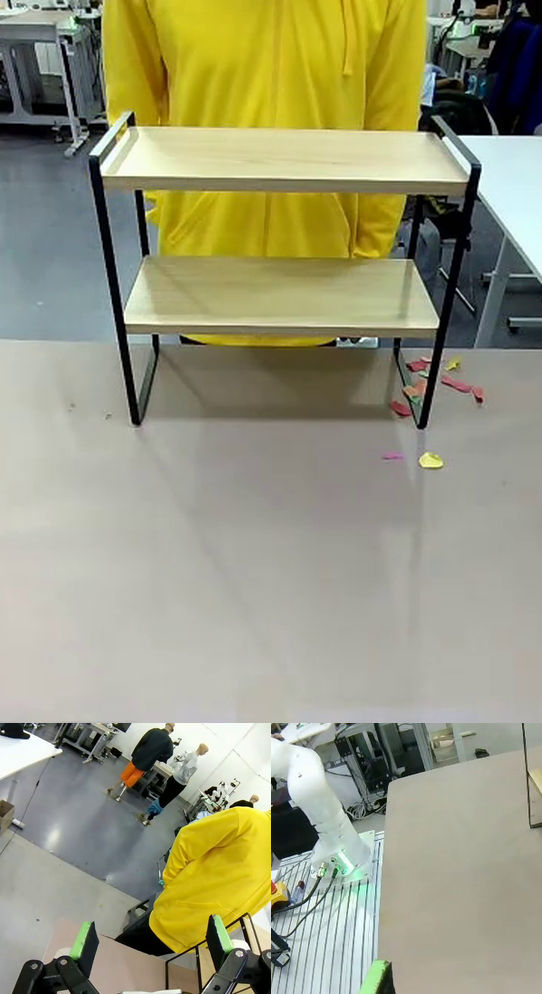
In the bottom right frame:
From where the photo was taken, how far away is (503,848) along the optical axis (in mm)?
748

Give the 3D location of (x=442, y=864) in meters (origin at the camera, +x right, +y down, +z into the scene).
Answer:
(0.087, 0.015, 0.802)

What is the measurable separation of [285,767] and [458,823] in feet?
1.606

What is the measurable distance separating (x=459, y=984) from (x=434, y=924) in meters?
0.155

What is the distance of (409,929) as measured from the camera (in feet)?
2.306

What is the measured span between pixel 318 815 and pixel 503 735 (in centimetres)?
221.8

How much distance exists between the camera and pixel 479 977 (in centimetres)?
55.1

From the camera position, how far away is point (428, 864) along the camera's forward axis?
2.707 ft

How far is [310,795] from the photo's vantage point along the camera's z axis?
0.823m

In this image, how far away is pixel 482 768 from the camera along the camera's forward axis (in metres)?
1.034

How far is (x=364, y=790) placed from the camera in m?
2.454

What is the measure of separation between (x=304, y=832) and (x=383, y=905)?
1.108 meters

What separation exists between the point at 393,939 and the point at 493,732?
248.6 cm

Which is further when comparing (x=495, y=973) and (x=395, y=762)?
(x=395, y=762)

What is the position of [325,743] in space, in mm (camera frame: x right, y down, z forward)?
(-578, -789, 2165)

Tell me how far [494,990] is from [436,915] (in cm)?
22.4

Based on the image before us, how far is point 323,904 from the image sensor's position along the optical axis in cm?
99.2

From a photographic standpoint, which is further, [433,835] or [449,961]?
[433,835]

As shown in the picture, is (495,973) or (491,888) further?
(491,888)

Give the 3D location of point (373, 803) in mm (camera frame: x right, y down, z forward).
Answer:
(-266, -428, 2550)

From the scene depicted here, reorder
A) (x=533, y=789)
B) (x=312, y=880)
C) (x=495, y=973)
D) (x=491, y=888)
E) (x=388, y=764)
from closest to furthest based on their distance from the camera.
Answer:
1. (x=495, y=973)
2. (x=491, y=888)
3. (x=533, y=789)
4. (x=312, y=880)
5. (x=388, y=764)

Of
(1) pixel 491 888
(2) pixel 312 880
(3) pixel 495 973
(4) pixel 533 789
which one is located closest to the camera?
(3) pixel 495 973

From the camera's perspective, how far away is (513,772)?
0.941 m
